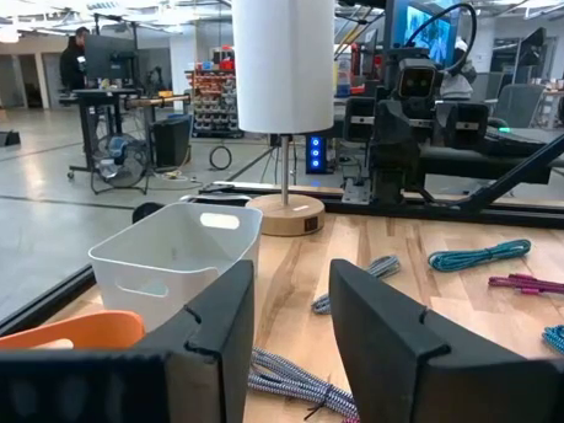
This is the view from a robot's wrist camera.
1. If this photo were cropped to just its right half, would most of the orange bin at pixel column 108, row 330 survive the crop?
No.
2. If this photo were mirrored left to right, would the part of the orange bin at pixel column 108, row 330 end up on the left half?
No.
3. Would turning the camera right swing it toward or away from the white bin at pixel column 166, row 257?
Away from.
